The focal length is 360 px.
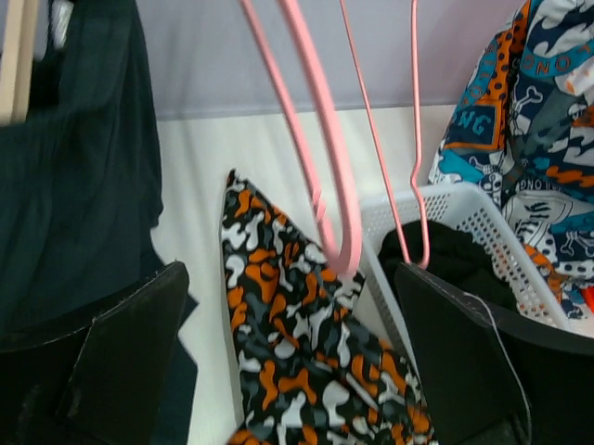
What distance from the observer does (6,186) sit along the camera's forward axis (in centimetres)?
16.5

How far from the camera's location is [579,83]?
1.680 ft

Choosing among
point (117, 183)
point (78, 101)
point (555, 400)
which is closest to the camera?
point (555, 400)

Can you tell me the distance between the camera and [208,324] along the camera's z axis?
525 mm

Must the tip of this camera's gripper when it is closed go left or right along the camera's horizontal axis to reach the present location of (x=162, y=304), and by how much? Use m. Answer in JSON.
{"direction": "left", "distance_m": 0.043}

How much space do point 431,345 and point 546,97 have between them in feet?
1.99

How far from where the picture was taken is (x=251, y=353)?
468 mm

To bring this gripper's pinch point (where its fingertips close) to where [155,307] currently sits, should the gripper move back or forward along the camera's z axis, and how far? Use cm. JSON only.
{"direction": "back", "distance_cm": 3.5}

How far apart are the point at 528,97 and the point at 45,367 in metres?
0.70

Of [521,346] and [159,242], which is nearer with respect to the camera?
[521,346]

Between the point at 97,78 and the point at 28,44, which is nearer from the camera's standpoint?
the point at 28,44

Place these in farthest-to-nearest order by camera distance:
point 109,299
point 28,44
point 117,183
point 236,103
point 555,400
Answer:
point 236,103 > point 117,183 > point 28,44 > point 109,299 > point 555,400

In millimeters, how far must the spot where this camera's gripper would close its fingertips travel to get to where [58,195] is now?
158

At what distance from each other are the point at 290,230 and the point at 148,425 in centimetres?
44.7

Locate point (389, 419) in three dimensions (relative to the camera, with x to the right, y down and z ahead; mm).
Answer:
(99, 212, 392)

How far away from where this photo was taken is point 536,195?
662 mm

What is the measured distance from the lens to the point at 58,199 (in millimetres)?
213

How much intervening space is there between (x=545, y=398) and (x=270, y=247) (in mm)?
517

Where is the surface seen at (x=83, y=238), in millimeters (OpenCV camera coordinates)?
(-154, 9, 258)

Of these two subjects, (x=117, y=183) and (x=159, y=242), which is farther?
(x=159, y=242)

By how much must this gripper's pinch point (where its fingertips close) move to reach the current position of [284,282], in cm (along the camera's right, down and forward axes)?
(-1.8, 6.2, 37.4)

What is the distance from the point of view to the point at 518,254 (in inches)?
22.65

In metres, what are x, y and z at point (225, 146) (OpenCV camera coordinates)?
(-0.141, -0.154, 0.697)

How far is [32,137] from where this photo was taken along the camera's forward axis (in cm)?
16.7

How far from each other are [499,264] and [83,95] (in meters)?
0.63

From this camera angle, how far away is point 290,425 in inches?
16.97

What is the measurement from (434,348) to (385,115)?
2.628 ft
